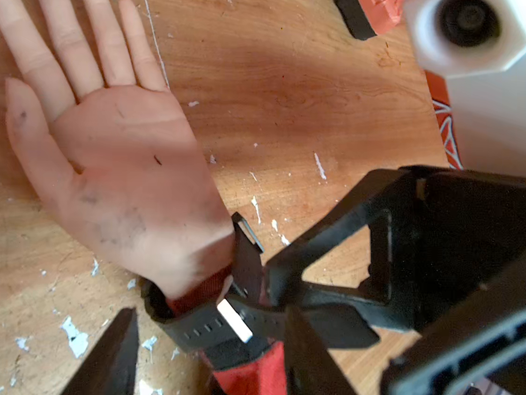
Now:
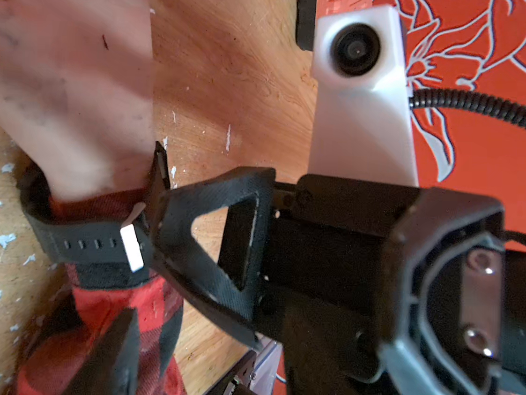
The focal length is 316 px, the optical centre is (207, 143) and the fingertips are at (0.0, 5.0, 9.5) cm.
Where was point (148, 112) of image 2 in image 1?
[214, 193]
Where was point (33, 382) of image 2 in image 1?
out of view
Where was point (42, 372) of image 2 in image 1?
out of view
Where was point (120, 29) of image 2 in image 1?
[165, 142]
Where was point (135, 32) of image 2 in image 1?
[177, 137]
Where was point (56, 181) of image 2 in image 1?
[163, 284]
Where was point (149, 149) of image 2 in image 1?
[227, 225]
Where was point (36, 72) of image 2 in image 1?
[114, 212]
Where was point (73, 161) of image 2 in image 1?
[167, 264]
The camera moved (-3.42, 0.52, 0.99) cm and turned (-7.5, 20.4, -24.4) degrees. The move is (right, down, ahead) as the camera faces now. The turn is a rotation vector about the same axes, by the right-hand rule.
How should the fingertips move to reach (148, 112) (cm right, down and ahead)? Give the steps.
In image 1: (214, 193)
Lens distortion: small
Without the rotation = (214, 193) rotated by (7.5, -20.4, 24.4) degrees = (87, 128)
Parallax in x = 87 - 148 = -61 px
Pixels from centre = 87 - 207 = -120 px
Depth = (focal length * move right - pixels from centre * move ahead) / parallax = (316 * (-3.42) - (-120) * 0.99) / (-61) = (-1080.72 - (-118.8)) / (-61) = -961.92 / (-61) = 15.8 cm
Right of the camera ~ -3.0 cm
Down from the camera ~ -1.4 cm
Offset = (right, down, depth) - fingertips = (-3.0, -1.4, 15.8) - (0.0, 5.0, 9.5) = (-3.0, -6.4, 6.3) cm
Between the fingers? no
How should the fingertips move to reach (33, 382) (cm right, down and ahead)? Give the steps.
In image 1: out of view, so can't triangulate
Estimated depth ~ 15.0 cm
Right of the camera ~ -8.3 cm
Down from the camera ~ 10.7 cm
Offset = (right, down, depth) - fingertips = (-8.3, 10.7, 15.0) - (0.0, 5.0, 9.5) = (-8.3, 5.7, 5.5) cm
Between the fingers? no
